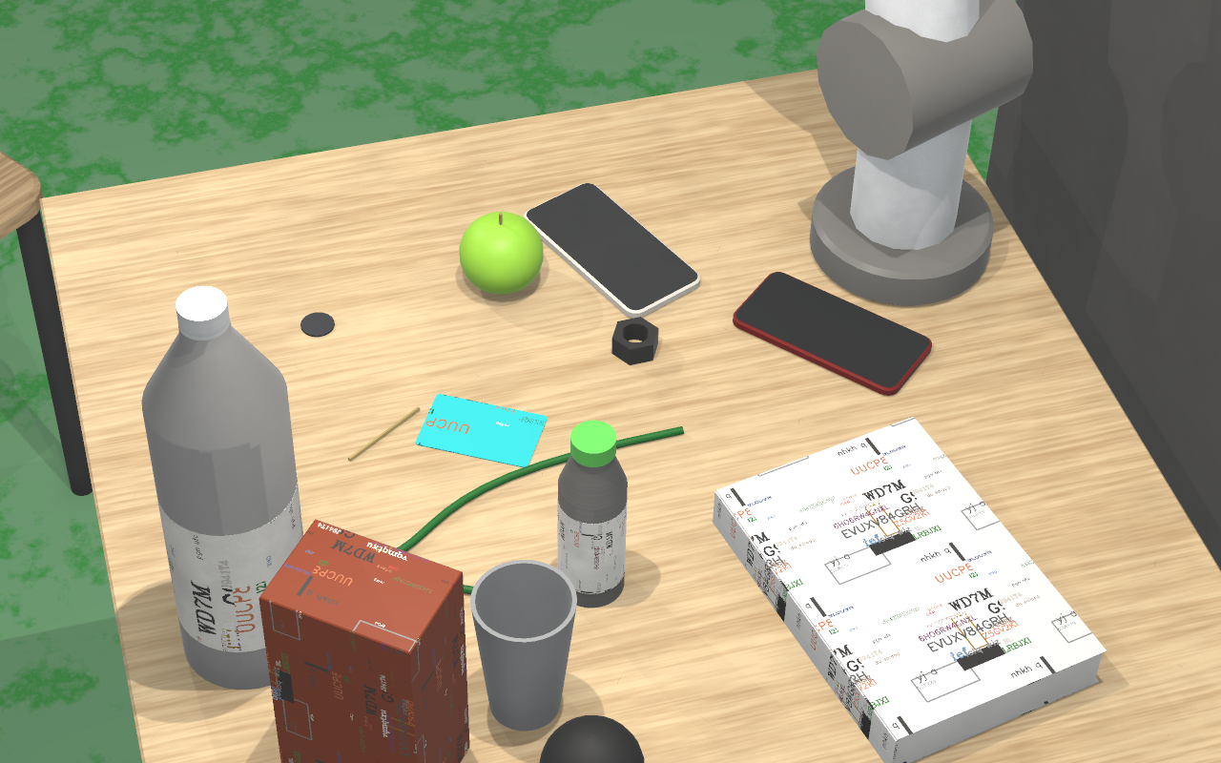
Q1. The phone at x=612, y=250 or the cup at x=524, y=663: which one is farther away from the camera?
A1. The phone

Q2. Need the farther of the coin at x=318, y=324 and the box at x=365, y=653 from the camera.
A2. The coin

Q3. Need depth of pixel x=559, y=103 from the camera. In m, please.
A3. Roughly 3.34 m

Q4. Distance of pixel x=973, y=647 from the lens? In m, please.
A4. Roughly 1.58 m

